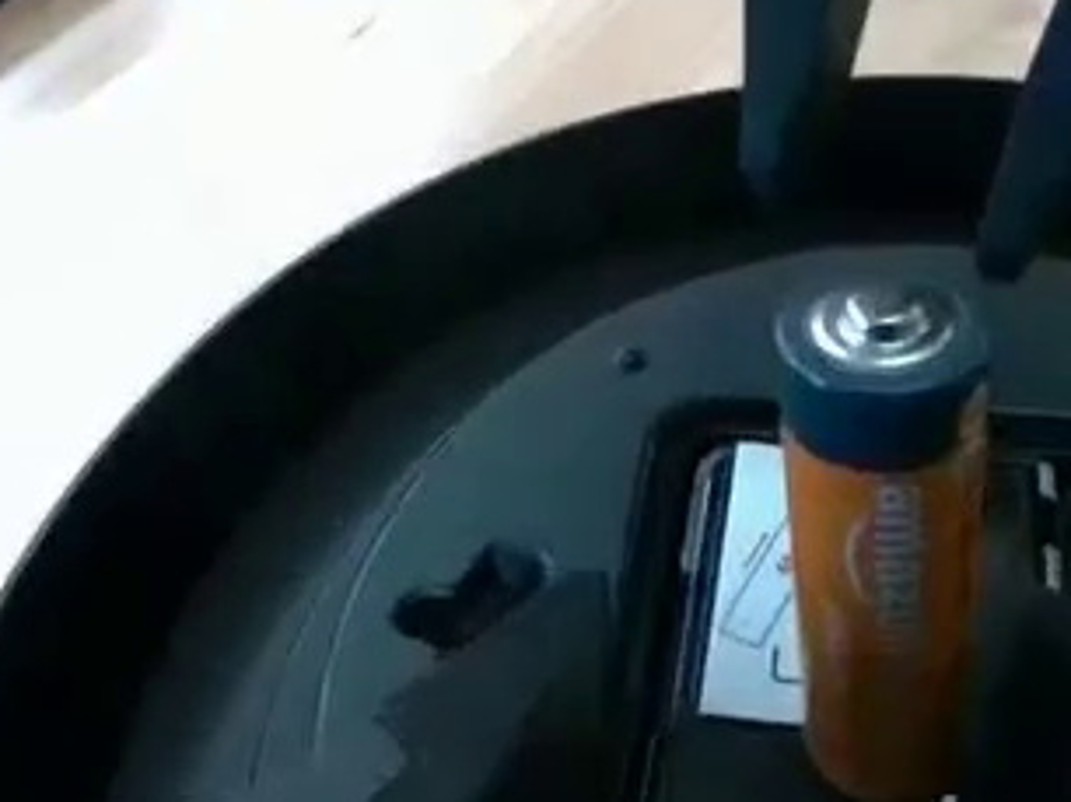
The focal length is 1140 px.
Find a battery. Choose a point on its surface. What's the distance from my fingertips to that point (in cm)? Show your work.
Where the fingertips would meet: pixel (793, 625), depth ≈ 11.0 cm
Battery: pixel (883, 344), depth ≈ 7.4 cm
Ahead = object depth − fingertip depth = 7.4 − 11.0 = -3.6 cm
Right of the fingertips ≈ 0.3 cm
Down from the fingertips ≈ -2.4 cm
Straight-line distance = √(ahead² + right² + down²) = √((-3.6)² + 0.3² + (-2.4)²) = 4.3 cm
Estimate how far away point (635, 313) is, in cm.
14.8
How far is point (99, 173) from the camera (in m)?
0.240
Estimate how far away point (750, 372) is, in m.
0.140
